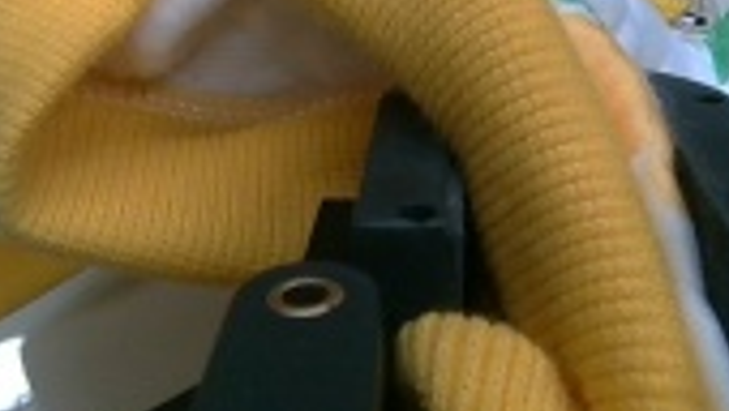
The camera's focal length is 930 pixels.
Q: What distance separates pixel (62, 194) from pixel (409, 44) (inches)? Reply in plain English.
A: The actual distance between pixel (62, 194) and pixel (409, 44) is close to 1.9 inches.
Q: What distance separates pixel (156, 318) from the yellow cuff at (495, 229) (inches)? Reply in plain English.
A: The actual distance between pixel (156, 318) and the yellow cuff at (495, 229) is close to 6.3 inches.
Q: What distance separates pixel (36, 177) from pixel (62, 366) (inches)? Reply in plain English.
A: The actual distance between pixel (36, 177) and pixel (62, 366) is close to 4.8 inches.
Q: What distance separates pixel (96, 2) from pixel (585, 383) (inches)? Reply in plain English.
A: The actual distance between pixel (96, 2) and pixel (585, 383) is close to 2.6 inches.
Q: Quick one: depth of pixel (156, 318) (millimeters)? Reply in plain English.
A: Relative to the camera, pixel (156, 318) sits at a depth of 230 millimeters.
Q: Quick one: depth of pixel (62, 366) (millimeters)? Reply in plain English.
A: From where the picture was taken, pixel (62, 366) is about 223 millimeters away.
